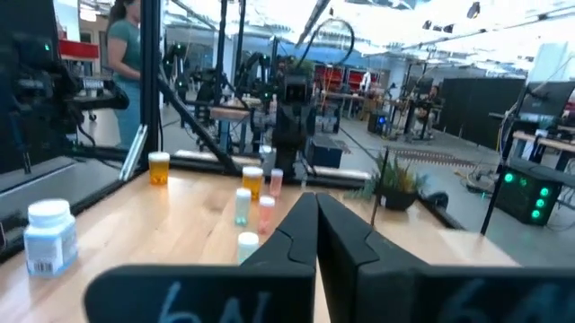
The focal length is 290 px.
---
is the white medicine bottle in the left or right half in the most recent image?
Left.
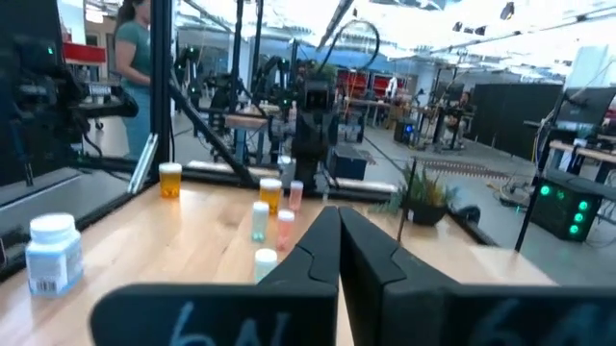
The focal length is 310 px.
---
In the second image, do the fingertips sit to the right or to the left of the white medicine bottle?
Right.
